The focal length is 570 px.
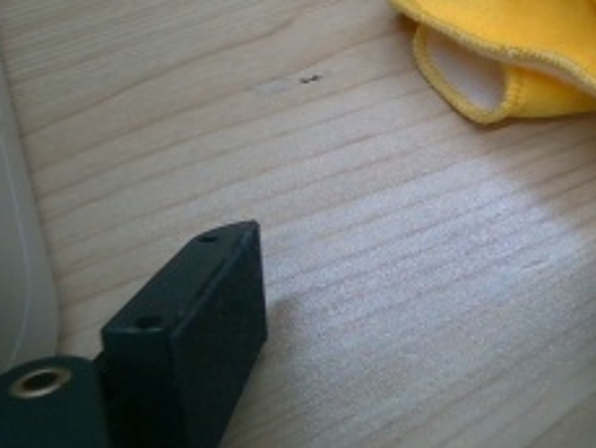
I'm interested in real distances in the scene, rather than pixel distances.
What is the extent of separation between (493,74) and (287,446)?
0.280 feet

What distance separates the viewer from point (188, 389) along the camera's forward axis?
2.64 inches

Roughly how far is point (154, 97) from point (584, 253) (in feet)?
0.337

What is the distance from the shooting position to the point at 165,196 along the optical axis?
12.6 centimetres

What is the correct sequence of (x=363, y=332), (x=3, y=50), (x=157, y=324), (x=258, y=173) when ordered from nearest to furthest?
(x=157, y=324) < (x=363, y=332) < (x=258, y=173) < (x=3, y=50)

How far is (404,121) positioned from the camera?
12.7 cm

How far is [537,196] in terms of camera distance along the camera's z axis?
113 millimetres

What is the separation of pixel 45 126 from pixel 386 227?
0.270 feet

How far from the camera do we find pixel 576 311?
0.100 m

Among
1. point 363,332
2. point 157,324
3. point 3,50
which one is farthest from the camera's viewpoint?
point 3,50

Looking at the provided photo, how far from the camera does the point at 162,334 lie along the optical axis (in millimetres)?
64

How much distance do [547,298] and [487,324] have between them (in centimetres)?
1.3

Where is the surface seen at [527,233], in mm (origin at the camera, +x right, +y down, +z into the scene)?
(46, 2, 109)

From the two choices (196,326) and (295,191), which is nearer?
(196,326)

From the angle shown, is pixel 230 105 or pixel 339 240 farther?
pixel 230 105

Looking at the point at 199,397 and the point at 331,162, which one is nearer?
the point at 199,397

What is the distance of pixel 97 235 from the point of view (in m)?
0.124

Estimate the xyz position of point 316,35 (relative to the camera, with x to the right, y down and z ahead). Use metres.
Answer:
(0.005, -0.048, 0.145)

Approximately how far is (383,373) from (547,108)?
0.066 meters

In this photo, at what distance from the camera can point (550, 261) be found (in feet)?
0.345

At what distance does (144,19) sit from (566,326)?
5.01 inches

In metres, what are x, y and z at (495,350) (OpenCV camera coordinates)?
(0.036, 0.023, 0.099)

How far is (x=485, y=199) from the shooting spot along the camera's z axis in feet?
0.375
